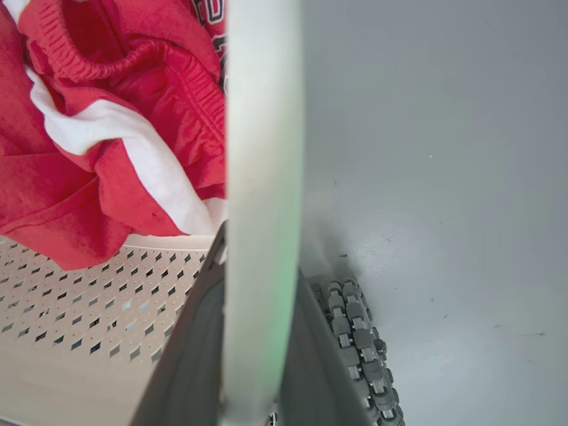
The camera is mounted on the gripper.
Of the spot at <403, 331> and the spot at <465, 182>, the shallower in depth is the spot at <465, 182>.
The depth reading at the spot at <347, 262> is 49.4 centimeters.
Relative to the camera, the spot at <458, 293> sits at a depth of 49.4 centimeters.
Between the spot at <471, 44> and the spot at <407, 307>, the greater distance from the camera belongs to the spot at <407, 307>.
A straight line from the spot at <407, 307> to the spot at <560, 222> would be 24.1 centimeters long.
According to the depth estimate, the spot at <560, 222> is 44.2 centimeters from the camera.
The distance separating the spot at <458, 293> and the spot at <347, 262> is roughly 17.8 centimeters.
